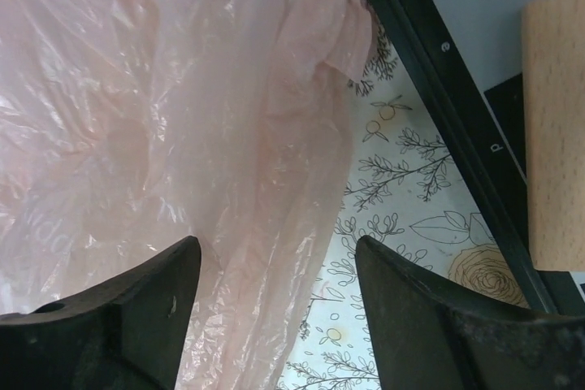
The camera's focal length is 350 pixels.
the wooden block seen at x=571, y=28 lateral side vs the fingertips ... Right
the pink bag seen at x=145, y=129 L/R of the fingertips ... Left
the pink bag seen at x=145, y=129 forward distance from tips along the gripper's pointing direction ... 7.9 cm
